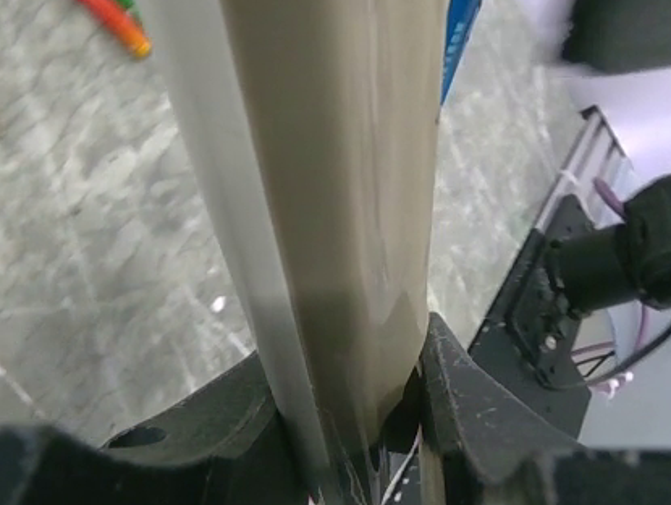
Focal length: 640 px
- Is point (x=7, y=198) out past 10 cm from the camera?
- Yes.
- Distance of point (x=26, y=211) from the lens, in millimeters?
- 248 mm.
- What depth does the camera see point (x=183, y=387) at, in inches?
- 10.6 in.
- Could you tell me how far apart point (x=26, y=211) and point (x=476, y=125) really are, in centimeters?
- 35.4 cm.
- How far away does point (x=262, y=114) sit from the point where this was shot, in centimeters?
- 4.4 cm.
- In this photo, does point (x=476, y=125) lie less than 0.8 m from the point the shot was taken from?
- Yes.
